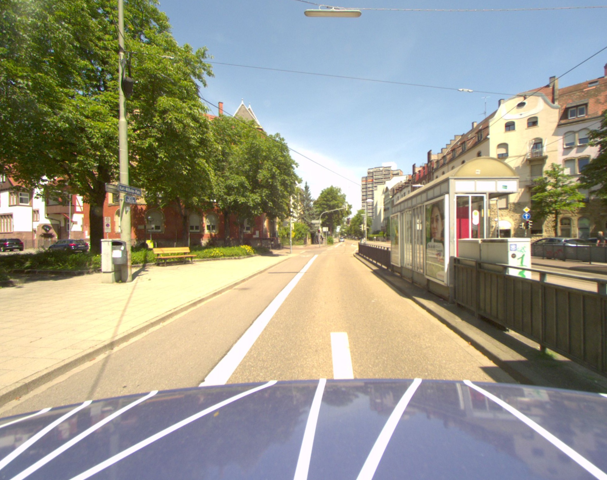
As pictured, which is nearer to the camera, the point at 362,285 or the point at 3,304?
the point at 3,304

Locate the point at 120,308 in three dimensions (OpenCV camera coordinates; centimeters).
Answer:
(-404, 154, 661)

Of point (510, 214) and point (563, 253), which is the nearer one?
point (563, 253)

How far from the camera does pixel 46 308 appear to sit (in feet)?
21.3

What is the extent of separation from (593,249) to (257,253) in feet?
66.3

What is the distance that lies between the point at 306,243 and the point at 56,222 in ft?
123

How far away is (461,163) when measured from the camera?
4574cm

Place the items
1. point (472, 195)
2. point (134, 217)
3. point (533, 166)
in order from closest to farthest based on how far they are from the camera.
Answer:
point (472, 195)
point (134, 217)
point (533, 166)

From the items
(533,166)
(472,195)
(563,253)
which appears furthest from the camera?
(533,166)

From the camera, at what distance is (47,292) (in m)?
8.14

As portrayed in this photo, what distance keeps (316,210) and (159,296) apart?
51289mm

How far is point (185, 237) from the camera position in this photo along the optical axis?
3242 centimetres

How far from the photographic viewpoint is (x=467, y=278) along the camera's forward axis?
15.5 ft

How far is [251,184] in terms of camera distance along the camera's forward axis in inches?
994

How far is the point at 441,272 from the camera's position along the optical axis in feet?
18.7

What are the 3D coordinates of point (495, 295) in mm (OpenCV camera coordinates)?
(2831, 812, 3932)

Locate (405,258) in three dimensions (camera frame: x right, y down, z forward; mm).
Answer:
(3327, 596, 8810)

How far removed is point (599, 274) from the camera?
388 inches

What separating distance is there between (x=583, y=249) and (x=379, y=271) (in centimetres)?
1001

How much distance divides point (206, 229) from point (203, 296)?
30.6 m

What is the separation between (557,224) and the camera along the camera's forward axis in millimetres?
30215

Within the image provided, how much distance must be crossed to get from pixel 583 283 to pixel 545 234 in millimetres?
32578

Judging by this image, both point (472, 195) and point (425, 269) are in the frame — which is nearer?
point (472, 195)
